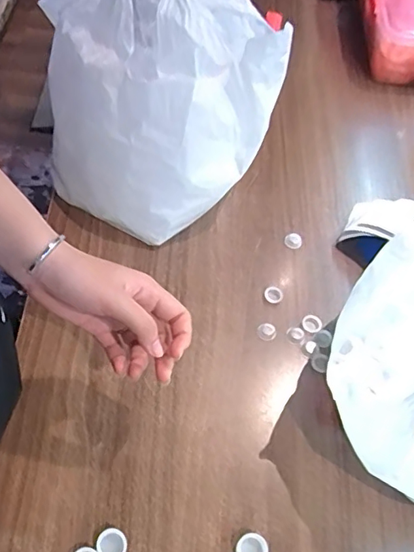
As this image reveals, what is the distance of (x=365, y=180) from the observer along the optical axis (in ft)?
2.388

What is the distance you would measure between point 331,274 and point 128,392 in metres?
0.288

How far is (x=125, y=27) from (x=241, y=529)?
526mm

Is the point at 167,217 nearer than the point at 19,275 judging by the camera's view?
No

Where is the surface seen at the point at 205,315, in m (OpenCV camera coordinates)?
(-0.003, 0.045, 0.570)

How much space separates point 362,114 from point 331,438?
491 mm

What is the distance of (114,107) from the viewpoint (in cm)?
55.9

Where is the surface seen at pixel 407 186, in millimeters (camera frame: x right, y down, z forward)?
(260, -112, 729)

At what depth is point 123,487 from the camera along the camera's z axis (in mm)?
448

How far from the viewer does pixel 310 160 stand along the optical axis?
0.744 meters

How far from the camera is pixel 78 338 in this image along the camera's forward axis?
0.527 metres

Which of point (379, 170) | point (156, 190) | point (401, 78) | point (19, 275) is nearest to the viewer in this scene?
point (19, 275)

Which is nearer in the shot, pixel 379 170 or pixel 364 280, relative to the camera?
pixel 364 280

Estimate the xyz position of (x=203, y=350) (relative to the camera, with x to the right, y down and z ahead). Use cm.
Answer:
(-0.4, 8.2, 54.9)

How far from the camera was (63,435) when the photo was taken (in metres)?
0.466

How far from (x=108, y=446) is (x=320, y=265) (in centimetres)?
33.4

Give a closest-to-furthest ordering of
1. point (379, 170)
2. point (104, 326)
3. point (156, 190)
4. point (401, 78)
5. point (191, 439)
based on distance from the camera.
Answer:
1. point (104, 326)
2. point (191, 439)
3. point (156, 190)
4. point (379, 170)
5. point (401, 78)

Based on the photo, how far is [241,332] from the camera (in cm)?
56.3

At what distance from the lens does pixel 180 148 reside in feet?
1.789

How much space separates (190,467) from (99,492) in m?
0.089

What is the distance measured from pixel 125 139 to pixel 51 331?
21.9 cm

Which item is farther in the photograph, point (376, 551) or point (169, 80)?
point (169, 80)

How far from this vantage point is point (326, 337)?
0.574 metres
